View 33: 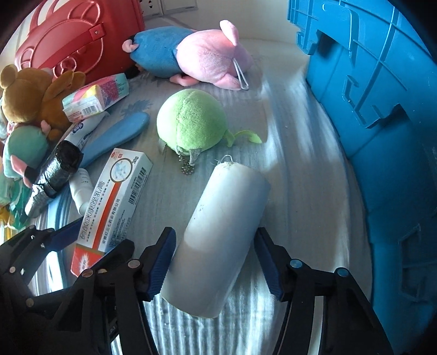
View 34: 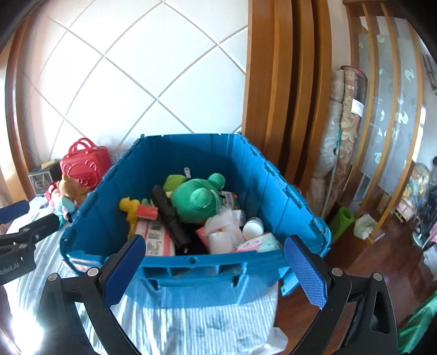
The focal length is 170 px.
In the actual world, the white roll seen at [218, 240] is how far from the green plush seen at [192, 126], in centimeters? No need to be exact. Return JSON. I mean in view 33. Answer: {"result_cm": 9}
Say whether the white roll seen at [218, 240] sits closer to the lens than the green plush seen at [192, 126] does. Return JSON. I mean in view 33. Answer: {"result": true}
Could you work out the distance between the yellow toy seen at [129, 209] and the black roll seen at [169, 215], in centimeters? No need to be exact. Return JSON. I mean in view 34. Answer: {"result_cm": 11}
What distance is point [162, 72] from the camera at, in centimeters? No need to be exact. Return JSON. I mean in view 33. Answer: {"result_cm": 20}
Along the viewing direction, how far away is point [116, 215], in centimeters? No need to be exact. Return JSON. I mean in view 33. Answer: {"result_cm": 12}
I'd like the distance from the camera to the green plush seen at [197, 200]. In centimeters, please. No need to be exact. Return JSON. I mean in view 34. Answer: {"result_cm": 31}
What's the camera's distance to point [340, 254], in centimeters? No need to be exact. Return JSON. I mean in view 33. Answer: {"result_cm": 11}
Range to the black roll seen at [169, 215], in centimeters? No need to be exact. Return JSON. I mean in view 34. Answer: {"result_cm": 32}
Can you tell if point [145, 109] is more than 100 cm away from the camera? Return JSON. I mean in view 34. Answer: {"result": false}
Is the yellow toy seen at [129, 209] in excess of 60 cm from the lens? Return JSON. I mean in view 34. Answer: {"result": false}
